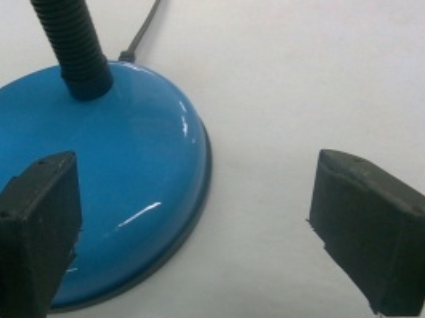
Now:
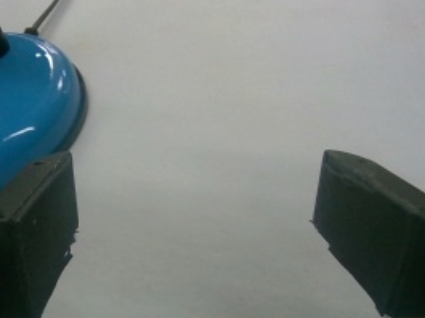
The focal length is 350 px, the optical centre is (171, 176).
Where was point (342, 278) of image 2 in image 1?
out of view
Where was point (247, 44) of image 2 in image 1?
[406, 83]
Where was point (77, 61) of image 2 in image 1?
[186, 96]
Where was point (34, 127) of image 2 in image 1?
[161, 200]
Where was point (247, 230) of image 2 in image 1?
out of view
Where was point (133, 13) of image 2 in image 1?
[245, 34]
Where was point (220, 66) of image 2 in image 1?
[377, 114]
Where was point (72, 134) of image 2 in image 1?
[200, 203]
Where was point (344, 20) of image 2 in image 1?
out of view
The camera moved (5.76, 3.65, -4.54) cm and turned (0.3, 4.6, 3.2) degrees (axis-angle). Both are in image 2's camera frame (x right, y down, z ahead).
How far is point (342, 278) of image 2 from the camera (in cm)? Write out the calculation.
Match in image 1: out of view, so can't triangulate
Depth ≈ 14.1 cm
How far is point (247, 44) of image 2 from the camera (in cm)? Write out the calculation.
Match in image 1: (406, 83)
Lens distortion: small
Corrected for the turn = (406, 83) rotated by (-0.3, -4.6, -3.2) degrees = (362, 78)
Parallax in x = 362 - 247 = 115 px
Pixels from centre = 362 - 171 = 191 px
Depth = (focal length × move right - pixels from centre × move ahead) / parallax = (350 × 5.76 - 191 × (-4.54)) / 115 = (2016 - (-867.14)) / 115 = 2883.14 / 115 = 25.1 cm
